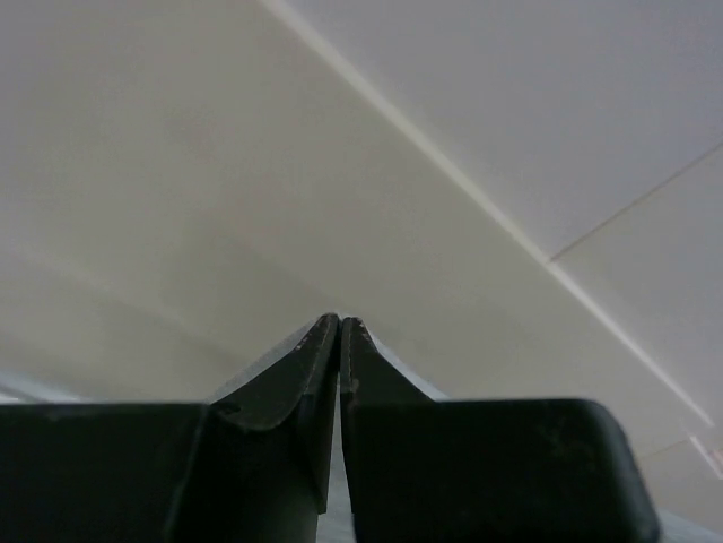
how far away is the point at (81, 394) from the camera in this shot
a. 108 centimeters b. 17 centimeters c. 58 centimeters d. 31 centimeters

c. 58 centimeters

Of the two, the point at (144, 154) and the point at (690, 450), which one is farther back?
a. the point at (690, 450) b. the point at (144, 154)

a. the point at (690, 450)

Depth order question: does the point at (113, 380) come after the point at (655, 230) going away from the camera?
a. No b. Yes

b. Yes

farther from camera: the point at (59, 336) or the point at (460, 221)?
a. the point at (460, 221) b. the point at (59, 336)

b. the point at (59, 336)

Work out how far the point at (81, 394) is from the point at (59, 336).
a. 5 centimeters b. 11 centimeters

b. 11 centimeters

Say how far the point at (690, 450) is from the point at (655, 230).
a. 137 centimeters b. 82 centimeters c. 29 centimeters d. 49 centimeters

d. 49 centimeters

